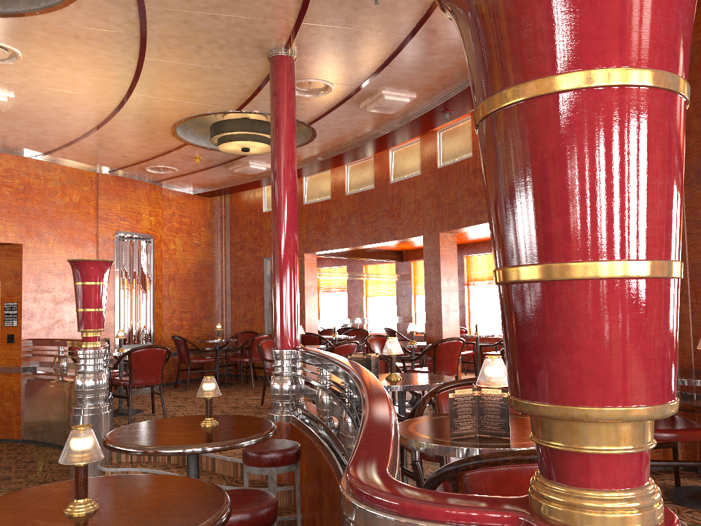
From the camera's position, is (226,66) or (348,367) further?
(226,66)

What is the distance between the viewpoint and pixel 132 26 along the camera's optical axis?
435 cm

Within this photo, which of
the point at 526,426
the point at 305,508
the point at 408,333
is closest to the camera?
the point at 526,426

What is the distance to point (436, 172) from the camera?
7.46 m

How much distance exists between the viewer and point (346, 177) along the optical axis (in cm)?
908

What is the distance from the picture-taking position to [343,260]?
10592 mm

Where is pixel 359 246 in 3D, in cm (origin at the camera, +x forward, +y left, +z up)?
(878, -13, 36)

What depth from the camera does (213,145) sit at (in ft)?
25.1

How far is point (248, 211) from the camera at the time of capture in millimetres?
10658

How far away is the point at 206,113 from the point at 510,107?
5926mm

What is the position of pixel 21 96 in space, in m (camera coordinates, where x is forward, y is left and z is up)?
(5.69, 3.08, 1.64)

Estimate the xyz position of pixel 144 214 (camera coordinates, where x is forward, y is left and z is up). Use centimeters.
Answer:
(920, 313, 86)

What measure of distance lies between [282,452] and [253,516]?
1030mm

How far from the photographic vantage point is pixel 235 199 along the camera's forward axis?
10.9m

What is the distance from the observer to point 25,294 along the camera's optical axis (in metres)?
7.57

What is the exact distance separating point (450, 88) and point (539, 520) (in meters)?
5.39

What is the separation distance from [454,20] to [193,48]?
4301mm

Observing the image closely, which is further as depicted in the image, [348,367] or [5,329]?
[5,329]

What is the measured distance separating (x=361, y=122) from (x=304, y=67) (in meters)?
1.66

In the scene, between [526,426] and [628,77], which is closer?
[628,77]

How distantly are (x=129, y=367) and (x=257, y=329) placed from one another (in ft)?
13.4

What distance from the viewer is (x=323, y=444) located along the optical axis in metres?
3.56

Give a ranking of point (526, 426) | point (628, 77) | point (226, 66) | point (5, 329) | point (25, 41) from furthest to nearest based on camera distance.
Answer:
point (5, 329), point (226, 66), point (25, 41), point (526, 426), point (628, 77)
